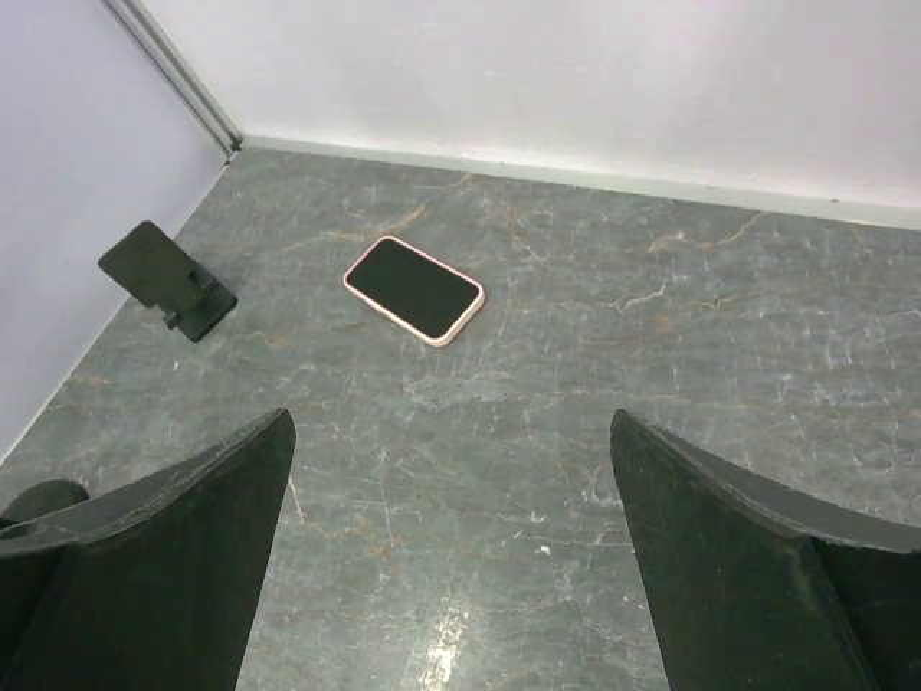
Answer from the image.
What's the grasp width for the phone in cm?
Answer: The real-world width of the phone is close to 7.7 cm.
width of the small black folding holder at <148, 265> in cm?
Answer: To fit around the small black folding holder at <148, 265>, the fingers should spread 6.6 cm.
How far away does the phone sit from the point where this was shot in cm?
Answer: The distance between the lens and the phone is 56.0 cm.
